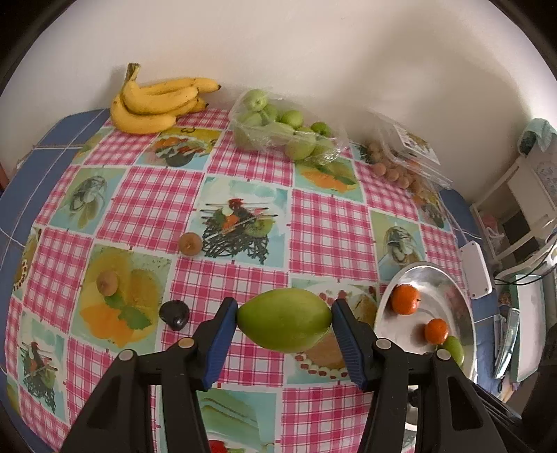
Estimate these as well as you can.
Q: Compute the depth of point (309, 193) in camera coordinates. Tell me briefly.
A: 0.295m, roughly.
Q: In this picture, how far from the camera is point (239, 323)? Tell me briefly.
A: Depth: 0.112m.
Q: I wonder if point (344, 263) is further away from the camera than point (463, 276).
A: no
